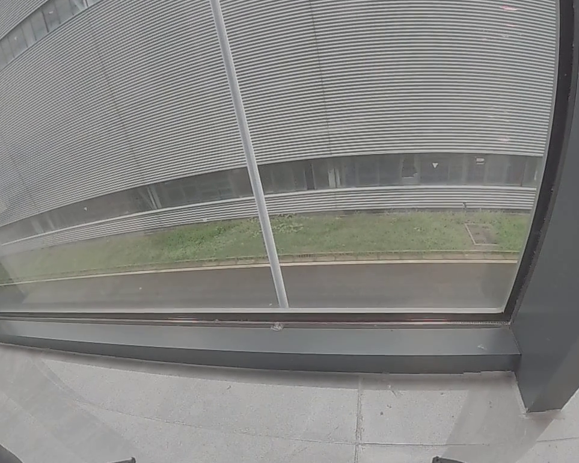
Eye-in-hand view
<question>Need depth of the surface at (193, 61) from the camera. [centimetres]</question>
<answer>38.2 centimeters</answer>
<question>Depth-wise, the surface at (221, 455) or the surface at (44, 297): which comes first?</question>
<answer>the surface at (221, 455)</answer>
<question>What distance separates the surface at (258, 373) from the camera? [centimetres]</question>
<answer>48.6 centimeters</answer>
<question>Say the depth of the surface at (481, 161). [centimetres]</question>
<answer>37.6 centimeters</answer>
